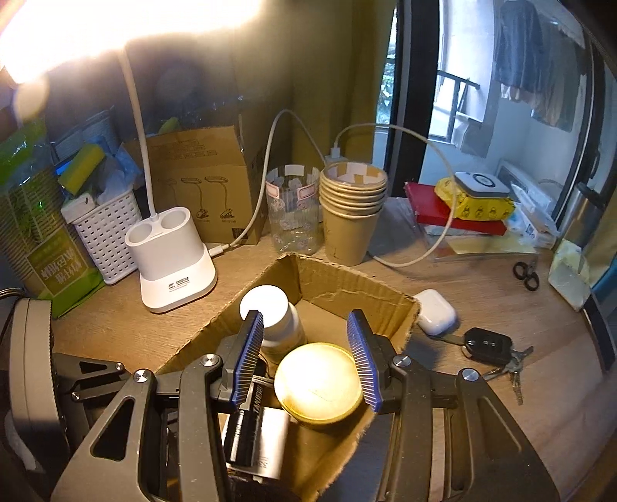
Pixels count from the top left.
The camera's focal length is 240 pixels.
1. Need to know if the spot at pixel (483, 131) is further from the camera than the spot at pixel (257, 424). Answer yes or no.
yes
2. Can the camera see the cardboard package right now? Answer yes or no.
yes
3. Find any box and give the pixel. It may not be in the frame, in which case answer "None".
(335, 278)
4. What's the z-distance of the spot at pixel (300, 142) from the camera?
~0.354 m
